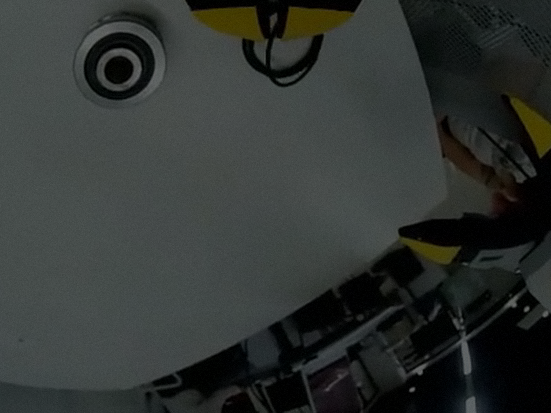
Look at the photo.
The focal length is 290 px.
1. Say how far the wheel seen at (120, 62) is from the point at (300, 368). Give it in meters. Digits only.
0.649
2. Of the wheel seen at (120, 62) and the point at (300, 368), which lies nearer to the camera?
wheel seen at (120, 62)
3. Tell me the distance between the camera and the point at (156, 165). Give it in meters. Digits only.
0.169
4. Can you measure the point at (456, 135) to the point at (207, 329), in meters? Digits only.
0.836
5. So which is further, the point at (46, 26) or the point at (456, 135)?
point at (456, 135)
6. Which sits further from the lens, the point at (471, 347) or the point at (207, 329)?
point at (471, 347)
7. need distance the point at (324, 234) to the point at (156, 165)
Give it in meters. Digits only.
0.230
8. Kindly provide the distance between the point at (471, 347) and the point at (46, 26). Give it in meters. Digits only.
5.705
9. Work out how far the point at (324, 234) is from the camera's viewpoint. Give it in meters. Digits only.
0.348
